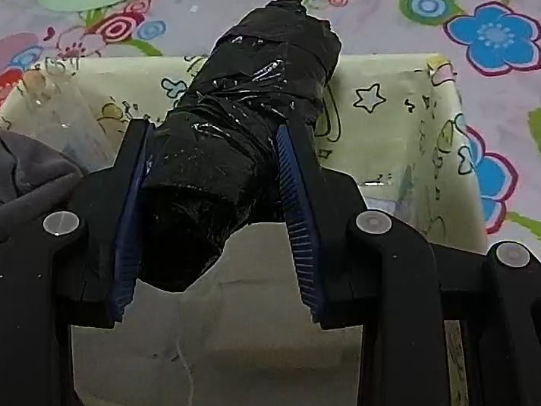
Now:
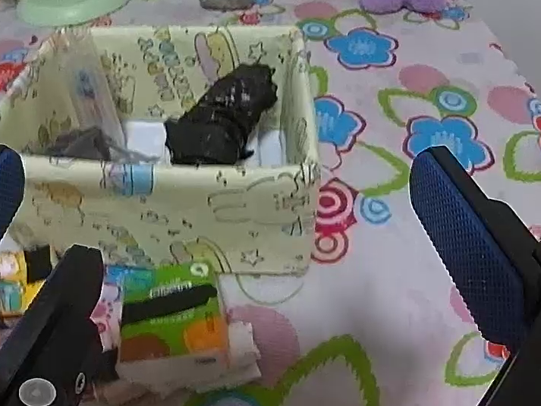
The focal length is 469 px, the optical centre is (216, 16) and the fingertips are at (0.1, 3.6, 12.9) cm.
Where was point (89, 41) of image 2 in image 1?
[82, 83]
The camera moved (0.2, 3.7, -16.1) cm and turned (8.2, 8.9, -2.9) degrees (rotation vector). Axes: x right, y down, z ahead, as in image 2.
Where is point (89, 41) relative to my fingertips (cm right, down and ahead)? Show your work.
Same point in image 1: (82, 83)
Lens distortion: small
Corrected for the turn = (82, 83) rotated by (-8.2, -8.9, 2.9) degrees = (-12, 150)
Disparity in y = 150 − 41 = 109 px
Pixels from centre = 150 − 16 = 134 px
Depth = (focal length × move down − pixels from centre × move ahead) ÷ disparity = (469 × 3.7 − 134 × (-16.1)) ÷ 109 = (1735.3 − (-2157.4)) ÷ 109 = 3892.7 ÷ 109 = 35.7 cm
Right of the camera ≈ -10.0 cm
Down from the camera ≈ 2.0 cm
From the fingertips = (right, down, depth) − fingertips = (-10.0, 2.0, 35.7) − (0.1, 3.6, 12.9) = (-10.1, -1.6, 22.8) cm
Would the fingertips close on that exact spot? no
